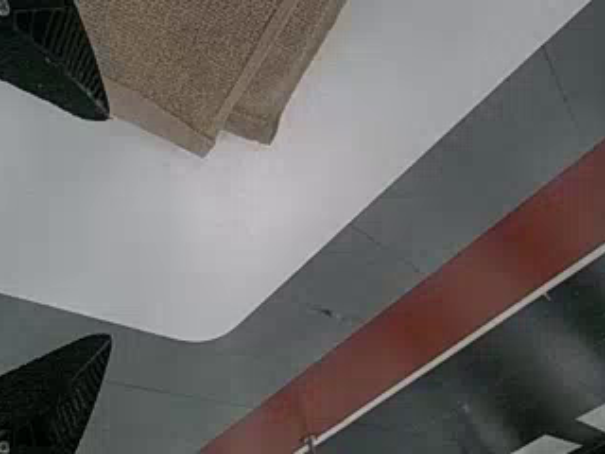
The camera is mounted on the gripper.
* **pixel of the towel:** x=171, y=57
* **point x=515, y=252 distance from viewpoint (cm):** 212.3
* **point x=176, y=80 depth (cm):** 22.1
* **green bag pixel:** Not in frame
